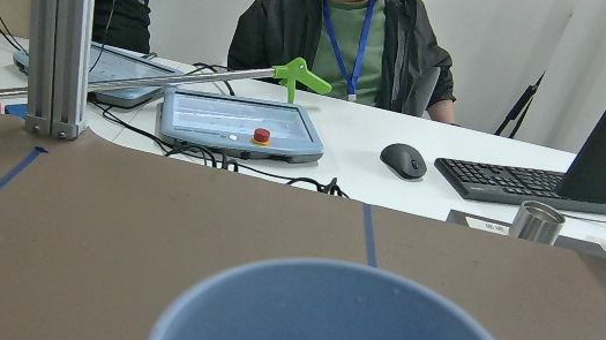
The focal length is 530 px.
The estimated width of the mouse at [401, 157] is 8.7 cm.
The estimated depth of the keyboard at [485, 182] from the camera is 102.3 cm.
